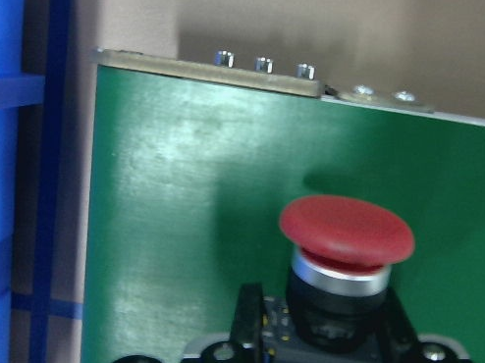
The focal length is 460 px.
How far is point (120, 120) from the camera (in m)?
0.158
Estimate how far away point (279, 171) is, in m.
0.161
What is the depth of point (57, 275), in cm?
24.5
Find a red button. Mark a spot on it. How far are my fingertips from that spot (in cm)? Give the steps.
Where the fingertips would meet: at (323, 312), depth ≈ 16.0 cm
Red button: at (354, 233), depth ≈ 13.5 cm
Forward = object depth - fingertip depth = 13.5 - 16.0 = -2.5 cm
Right of the fingertips ≈ 0.7 cm
Down from the fingertips ≈ -3.3 cm
Distance = √(forward² + right² + down²) = √((-2.5)² + 0.7² + (-3.3)²) = 4.2 cm
